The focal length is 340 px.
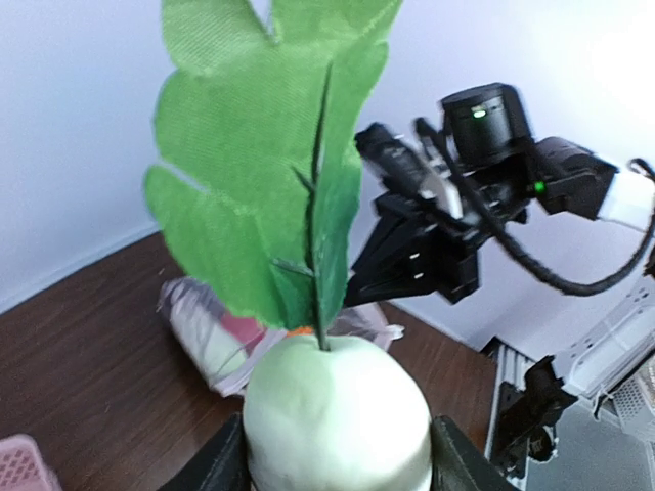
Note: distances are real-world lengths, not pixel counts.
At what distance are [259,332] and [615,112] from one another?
0.665 m

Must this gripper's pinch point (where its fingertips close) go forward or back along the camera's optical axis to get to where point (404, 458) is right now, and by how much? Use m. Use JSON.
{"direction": "back", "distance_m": 0.020}

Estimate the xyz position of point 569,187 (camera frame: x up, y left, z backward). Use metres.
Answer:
(0.060, -0.203, -0.249)

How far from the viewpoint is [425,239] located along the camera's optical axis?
0.246 m

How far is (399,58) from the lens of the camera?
557mm

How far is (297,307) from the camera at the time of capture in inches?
3.63

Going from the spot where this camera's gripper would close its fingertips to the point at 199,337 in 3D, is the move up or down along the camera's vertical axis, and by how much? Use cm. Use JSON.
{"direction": "down", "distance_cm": 4.4}

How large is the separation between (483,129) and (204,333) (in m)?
0.365

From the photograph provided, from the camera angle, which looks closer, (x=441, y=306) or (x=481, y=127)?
(x=481, y=127)

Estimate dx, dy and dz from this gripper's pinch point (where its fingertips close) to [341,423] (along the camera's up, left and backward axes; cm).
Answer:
(1.5, 0.0, 2.1)

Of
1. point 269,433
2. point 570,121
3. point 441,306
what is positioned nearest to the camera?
point 269,433

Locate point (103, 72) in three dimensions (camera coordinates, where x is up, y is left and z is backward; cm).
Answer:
(27.0, 34.1, -37.6)

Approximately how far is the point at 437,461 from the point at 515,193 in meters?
0.262

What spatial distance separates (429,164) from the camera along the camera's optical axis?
22.0cm

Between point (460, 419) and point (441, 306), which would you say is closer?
point (460, 419)

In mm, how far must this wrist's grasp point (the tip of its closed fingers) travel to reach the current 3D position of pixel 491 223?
211

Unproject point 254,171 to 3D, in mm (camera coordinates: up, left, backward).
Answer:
(20, 19, -77)

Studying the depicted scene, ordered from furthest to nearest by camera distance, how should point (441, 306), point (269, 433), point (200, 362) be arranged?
point (441, 306) > point (200, 362) > point (269, 433)

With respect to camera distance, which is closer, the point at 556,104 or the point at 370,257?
the point at 370,257

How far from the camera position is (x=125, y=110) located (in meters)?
0.448

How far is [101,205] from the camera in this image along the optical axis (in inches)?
19.27

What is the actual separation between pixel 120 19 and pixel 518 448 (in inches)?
35.54

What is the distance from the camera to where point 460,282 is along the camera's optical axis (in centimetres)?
25.3

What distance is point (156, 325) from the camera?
1.466 feet

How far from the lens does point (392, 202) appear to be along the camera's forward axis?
0.281 meters

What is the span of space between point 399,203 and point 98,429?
409 millimetres

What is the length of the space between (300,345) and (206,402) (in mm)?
372
